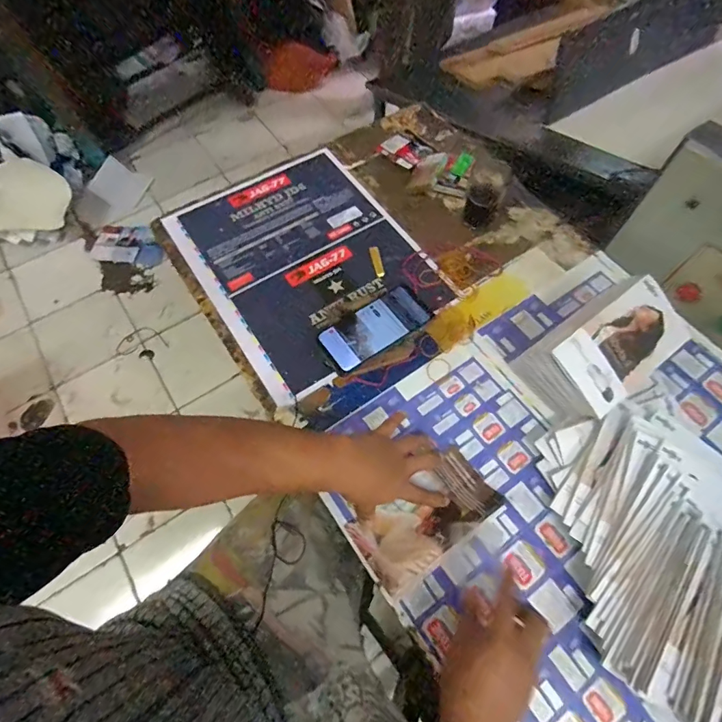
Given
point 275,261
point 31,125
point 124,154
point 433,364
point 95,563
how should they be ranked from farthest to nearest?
point 124,154 > point 31,125 > point 95,563 > point 275,261 > point 433,364

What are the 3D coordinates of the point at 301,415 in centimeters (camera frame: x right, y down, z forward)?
(-8.1, 7.4, 57.3)

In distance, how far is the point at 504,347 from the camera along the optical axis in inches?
24.53

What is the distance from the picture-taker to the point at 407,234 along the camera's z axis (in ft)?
2.378

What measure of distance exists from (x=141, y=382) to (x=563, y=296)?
1317 millimetres

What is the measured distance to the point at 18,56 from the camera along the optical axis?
148.0 centimetres

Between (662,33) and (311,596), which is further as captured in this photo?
(662,33)

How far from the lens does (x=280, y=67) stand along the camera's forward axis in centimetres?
202.4

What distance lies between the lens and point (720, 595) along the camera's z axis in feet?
1.395

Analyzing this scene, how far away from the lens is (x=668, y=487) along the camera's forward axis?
1.570 feet

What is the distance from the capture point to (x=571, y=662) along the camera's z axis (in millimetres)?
451

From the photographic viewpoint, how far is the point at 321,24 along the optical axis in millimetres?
1946

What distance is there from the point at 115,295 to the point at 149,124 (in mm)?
869

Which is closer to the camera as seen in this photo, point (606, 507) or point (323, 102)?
point (606, 507)

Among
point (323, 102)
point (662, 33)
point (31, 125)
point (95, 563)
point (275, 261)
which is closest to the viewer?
point (275, 261)

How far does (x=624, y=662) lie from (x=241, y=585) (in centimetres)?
41.1

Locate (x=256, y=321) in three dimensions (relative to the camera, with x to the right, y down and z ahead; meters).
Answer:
(-0.161, -0.060, 0.647)

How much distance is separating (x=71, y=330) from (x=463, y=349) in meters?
1.493

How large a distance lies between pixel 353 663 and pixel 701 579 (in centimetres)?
38.5

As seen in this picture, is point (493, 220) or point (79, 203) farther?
point (79, 203)

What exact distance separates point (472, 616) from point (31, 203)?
202.6 centimetres

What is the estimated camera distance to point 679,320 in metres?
0.533

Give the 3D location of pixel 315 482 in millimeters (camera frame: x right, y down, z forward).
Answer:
(-45, 121, 419)
